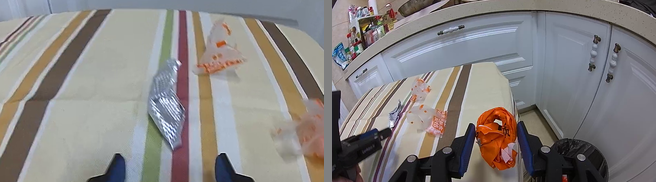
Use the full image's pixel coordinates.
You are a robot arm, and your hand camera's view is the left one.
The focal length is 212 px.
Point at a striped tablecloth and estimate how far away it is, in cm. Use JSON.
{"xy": [41, 104], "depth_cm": 17.6}
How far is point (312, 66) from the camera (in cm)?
23.7
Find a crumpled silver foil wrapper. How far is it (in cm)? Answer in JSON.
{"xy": [165, 104], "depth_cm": 16.5}
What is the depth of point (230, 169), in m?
0.104
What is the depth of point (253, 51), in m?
0.247
